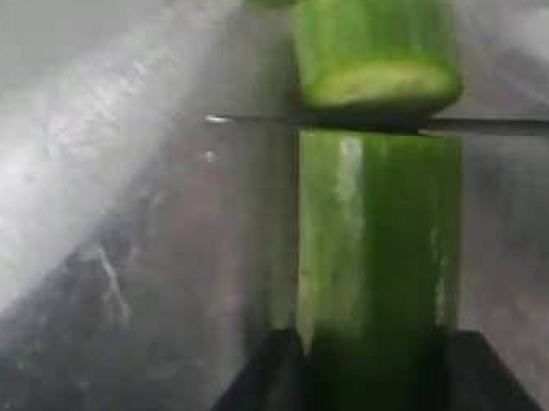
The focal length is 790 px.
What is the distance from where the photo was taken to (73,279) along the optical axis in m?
0.125

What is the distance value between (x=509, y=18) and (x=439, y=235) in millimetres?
55

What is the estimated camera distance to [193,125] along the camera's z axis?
0.130m

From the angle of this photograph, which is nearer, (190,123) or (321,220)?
(321,220)

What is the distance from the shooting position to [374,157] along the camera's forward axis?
0.105 meters

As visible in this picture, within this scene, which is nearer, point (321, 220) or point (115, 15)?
point (321, 220)

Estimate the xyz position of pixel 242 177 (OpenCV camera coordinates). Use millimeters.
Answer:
(-5, -5, 130)

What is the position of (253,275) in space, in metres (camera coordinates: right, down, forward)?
(-0.003, 0.011, 0.130)

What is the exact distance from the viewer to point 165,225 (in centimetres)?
12.8

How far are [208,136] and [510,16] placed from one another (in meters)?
0.060

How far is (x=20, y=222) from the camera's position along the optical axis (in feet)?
0.410

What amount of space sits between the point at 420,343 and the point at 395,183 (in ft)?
0.073

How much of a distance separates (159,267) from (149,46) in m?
0.036

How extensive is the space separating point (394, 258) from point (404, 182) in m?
0.010

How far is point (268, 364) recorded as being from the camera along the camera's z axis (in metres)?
0.104

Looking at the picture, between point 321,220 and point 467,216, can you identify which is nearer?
point 321,220

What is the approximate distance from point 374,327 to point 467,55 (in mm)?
59

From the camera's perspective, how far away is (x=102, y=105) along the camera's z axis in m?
0.129

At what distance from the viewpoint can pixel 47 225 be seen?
126 mm

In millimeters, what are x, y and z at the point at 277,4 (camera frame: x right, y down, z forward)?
(1, -31, 123)

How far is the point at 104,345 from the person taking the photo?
12.6 cm
